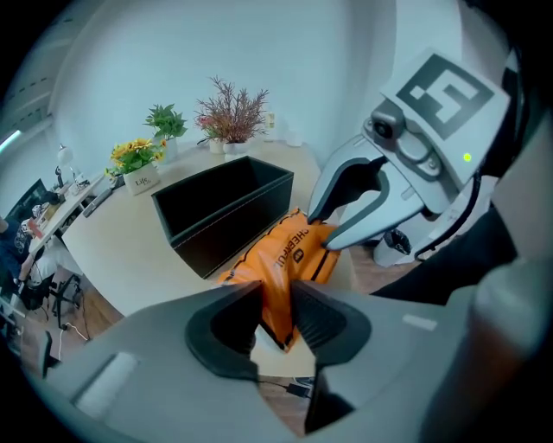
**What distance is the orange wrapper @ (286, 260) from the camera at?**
11.5 cm.

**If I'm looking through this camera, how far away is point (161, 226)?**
24.3 cm.

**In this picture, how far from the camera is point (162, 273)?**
17.2 cm.

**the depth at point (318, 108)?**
65.9 cm.

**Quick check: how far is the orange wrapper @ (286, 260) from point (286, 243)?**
1.8 cm.

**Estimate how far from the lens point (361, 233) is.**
10.3 cm.

